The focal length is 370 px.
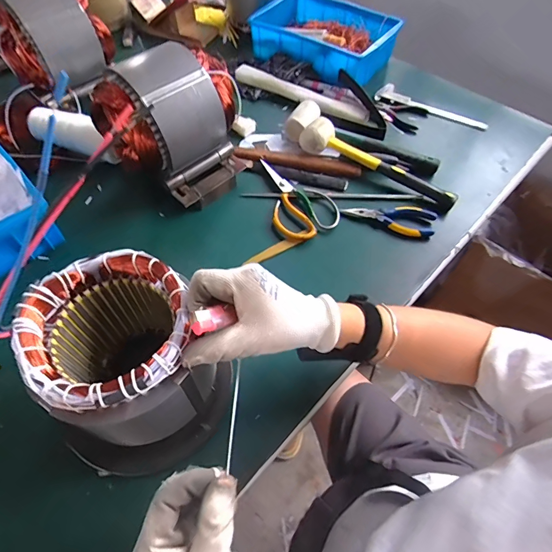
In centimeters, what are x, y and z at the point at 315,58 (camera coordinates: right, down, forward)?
(8.5, -47.2, 80.1)

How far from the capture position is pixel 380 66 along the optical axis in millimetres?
878

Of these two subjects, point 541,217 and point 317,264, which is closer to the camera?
point 317,264

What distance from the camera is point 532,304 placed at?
0.982 metres

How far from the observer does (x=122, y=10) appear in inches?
37.23

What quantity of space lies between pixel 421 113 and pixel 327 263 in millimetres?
446

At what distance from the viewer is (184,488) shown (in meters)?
0.268

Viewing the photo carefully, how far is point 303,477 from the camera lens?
1.084 metres

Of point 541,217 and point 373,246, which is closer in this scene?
point 373,246

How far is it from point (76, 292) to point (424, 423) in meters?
1.189

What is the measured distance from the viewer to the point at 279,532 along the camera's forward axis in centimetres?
100.3

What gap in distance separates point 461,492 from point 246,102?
76.5 centimetres

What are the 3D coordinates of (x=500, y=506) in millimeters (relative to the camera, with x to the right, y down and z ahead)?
(157, 161, 259)

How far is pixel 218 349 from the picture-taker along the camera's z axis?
302 millimetres

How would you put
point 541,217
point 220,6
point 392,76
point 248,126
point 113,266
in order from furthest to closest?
point 541,217, point 220,6, point 392,76, point 248,126, point 113,266

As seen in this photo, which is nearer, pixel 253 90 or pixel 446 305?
pixel 253 90

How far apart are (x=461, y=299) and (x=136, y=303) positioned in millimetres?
966

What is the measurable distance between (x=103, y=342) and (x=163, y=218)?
0.836 ft

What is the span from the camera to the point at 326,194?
2.106 ft

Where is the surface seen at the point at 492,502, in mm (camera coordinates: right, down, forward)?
(155, 162, 266)

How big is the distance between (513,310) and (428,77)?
25.67 inches

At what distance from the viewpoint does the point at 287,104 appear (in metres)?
0.789

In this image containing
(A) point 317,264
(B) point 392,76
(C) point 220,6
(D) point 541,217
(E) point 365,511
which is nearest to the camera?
(E) point 365,511
